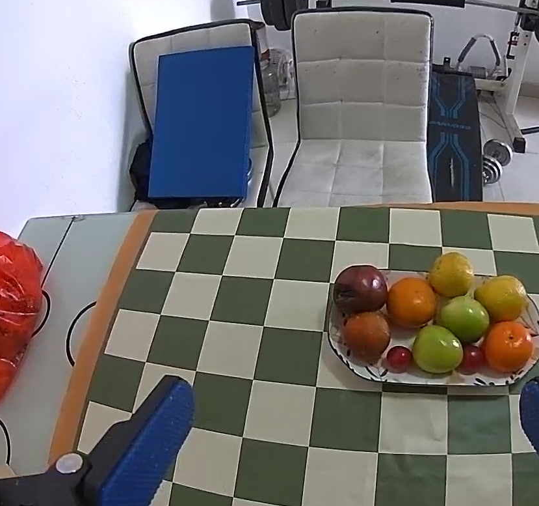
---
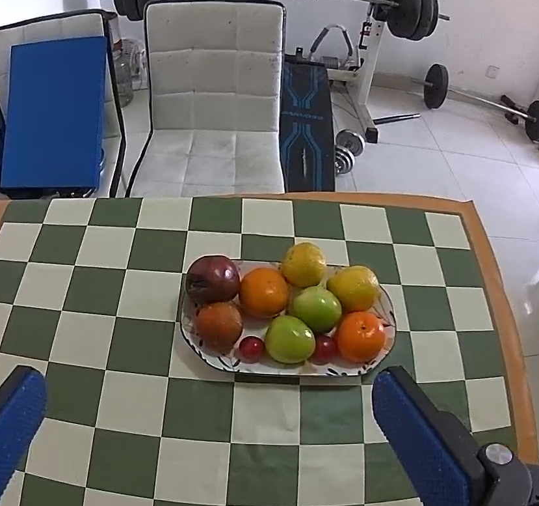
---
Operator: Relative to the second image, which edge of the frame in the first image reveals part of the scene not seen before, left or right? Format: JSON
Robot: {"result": "left"}
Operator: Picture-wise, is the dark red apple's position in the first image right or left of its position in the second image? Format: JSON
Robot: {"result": "right"}
